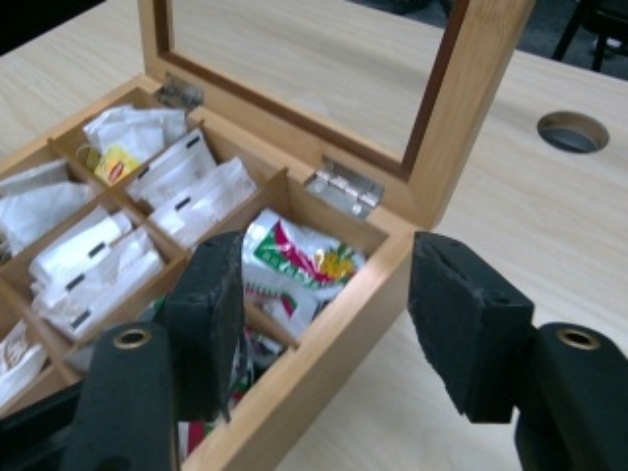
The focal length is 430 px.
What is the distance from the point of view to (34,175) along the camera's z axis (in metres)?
0.24

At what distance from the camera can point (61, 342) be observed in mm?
182

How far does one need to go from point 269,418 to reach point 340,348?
0.04m

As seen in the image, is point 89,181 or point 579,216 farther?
point 579,216

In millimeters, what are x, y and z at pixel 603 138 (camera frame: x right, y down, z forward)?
(224, -76, 343)

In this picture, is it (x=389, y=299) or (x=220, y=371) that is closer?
(x=220, y=371)

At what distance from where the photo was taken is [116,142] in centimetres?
26.0

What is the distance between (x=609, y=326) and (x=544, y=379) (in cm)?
22.7

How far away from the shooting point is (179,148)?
24.6 centimetres

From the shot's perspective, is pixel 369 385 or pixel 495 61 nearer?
pixel 495 61

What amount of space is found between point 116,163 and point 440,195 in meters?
0.19

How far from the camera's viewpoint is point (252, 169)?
0.25 metres

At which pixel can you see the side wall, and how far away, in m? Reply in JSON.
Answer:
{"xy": [336, 332], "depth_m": 0.174}

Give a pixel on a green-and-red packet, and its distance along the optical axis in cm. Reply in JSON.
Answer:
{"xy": [297, 258], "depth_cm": 21.3}

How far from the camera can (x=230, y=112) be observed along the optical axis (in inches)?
10.00

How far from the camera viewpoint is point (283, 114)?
0.763 feet

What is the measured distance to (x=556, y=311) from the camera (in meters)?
0.25

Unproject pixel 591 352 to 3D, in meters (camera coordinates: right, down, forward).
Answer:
(0.040, 0.017, 0.064)

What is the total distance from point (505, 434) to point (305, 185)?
160 mm
